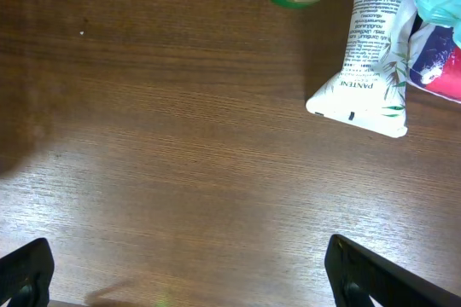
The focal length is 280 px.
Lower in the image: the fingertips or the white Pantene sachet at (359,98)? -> In the image, the fingertips appear lower than the white Pantene sachet at (359,98).
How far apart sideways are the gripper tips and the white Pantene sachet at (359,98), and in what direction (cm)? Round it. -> 13 cm to the right, roughly.
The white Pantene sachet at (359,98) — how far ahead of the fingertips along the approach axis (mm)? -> 131 mm along the approach axis.
